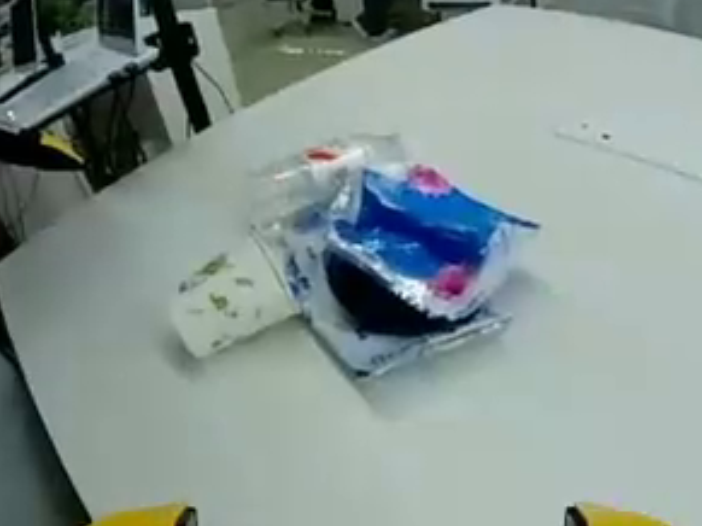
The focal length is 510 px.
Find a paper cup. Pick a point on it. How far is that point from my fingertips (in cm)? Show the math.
Where the fingertips would meet: at (411, 490), depth ≈ 12.8 cm
Paper cup: at (232, 297), depth ≈ 33.3 cm
Ahead = object depth - fingertip depth = 33.3 - 12.8 = 20.5 cm
Right of the fingertips ≈ -10.3 cm
Down from the fingertips ≈ -4.5 cm
Straight-line distance = sqrt(ahead^2 + right^2 + down^2) = sqrt(20.5^2 + (-10.3)^2 + (-4.5)^2) = 23.4 cm
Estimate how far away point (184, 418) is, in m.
0.322
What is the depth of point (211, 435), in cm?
30.9
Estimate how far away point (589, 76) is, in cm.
65.7
